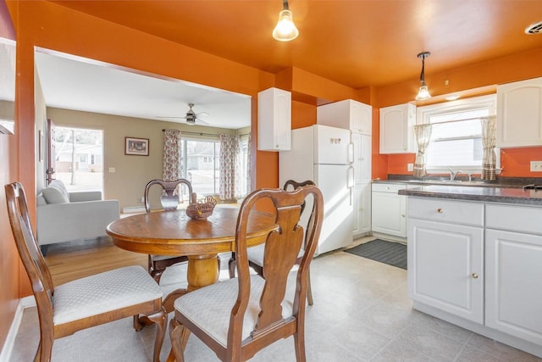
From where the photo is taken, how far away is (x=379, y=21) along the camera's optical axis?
2.42 metres

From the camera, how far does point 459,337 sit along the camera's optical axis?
1.65 meters

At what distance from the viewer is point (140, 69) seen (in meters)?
2.55

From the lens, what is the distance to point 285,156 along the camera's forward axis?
3.53 metres

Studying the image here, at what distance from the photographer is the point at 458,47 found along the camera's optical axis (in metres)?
2.93

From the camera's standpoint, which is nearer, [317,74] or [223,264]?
[223,264]

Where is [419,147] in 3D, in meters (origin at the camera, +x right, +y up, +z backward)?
(2.31, 0.53, -4.09)

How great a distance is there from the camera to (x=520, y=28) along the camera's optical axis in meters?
2.52

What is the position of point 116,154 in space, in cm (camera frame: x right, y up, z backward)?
(-375, 64, -638)

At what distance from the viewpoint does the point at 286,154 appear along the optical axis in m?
3.52

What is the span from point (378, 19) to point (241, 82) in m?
1.66

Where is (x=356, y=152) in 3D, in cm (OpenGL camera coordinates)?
(129, 43, -394)

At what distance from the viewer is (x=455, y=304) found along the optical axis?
1717mm

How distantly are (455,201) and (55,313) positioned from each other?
86.4 inches

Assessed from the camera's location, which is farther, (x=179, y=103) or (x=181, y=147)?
(x=181, y=147)

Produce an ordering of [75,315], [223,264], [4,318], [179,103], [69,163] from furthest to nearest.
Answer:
1. [69,163]
2. [179,103]
3. [223,264]
4. [4,318]
5. [75,315]

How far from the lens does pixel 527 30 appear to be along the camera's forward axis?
2.54 metres

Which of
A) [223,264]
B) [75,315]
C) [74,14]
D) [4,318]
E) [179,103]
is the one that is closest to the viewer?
[75,315]

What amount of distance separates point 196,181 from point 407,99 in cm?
593

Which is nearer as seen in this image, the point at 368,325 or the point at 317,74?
the point at 368,325

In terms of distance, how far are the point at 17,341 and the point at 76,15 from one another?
8.10 feet

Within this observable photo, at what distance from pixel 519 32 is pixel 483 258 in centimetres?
249

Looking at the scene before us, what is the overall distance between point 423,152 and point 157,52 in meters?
3.87
